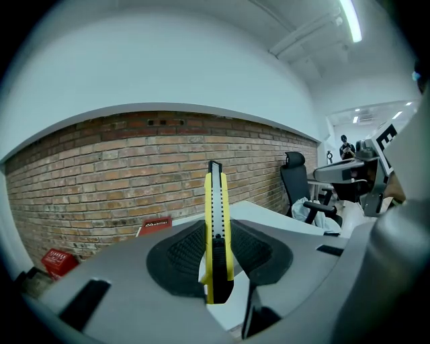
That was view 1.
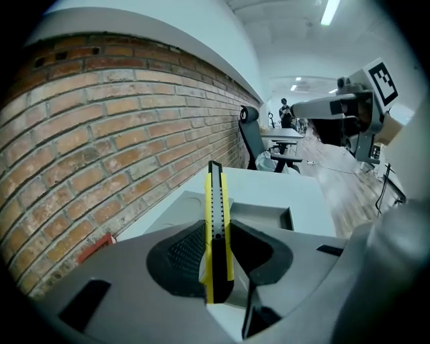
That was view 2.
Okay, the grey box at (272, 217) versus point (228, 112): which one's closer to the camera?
The grey box at (272, 217)
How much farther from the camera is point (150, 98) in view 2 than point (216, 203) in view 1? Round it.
7 inches
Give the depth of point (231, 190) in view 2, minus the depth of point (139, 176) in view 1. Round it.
-4 inches
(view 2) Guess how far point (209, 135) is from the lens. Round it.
Approx. 24 inches
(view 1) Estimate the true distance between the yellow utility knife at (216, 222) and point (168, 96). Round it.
Approx. 23 inches
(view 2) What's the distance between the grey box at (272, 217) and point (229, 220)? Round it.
Approx. 8 inches
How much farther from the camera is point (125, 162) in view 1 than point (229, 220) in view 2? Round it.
14 inches
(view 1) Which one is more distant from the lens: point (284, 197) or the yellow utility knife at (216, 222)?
Point (284, 197)
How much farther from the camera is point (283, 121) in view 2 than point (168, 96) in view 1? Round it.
85 inches
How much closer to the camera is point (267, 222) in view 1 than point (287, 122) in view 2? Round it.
82 inches
